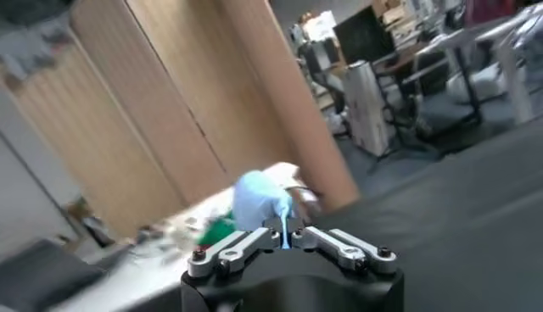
What's the distance between the surface at (523, 47) and the surface at (347, 52) (feet)? No need to be exact.
3
What is the distance between the camera and the surface at (347, 52) (feet)? No need to be exact.
7
What's the depth to the surface at (257, 30) (feet)? No need to be exact.
5
Would you say the surface at (168, 241) lies more than 5 feet from where the camera is? Reply YES or NO.
NO
